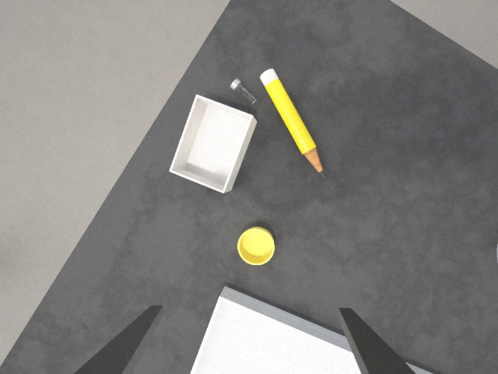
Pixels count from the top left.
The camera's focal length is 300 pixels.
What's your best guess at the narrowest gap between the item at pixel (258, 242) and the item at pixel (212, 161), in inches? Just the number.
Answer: 1.8
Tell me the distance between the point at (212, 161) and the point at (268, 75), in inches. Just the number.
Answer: 4.1
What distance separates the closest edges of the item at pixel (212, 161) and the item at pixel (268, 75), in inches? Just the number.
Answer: 1.0
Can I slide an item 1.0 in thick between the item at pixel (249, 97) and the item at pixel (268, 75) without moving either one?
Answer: No
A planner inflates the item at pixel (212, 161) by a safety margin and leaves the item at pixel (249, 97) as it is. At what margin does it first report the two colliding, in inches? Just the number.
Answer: 0.5
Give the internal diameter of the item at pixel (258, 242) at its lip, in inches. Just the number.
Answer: 1.4
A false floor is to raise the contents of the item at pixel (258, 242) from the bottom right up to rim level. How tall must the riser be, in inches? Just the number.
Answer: 0.7
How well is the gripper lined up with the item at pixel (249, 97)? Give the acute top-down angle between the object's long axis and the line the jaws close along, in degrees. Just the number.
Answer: 44
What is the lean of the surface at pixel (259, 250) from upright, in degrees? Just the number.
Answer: 90
